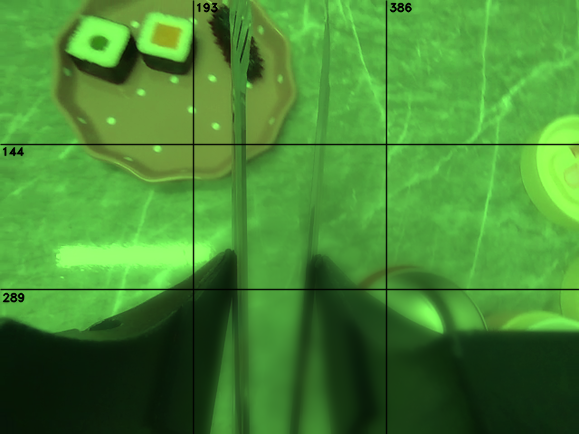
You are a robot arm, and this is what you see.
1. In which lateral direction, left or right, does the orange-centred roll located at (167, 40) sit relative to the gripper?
left
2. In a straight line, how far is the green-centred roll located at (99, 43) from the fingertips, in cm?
25
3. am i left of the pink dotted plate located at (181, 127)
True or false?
false
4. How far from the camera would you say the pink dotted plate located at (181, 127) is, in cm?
30
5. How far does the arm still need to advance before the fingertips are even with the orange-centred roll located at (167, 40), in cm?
21
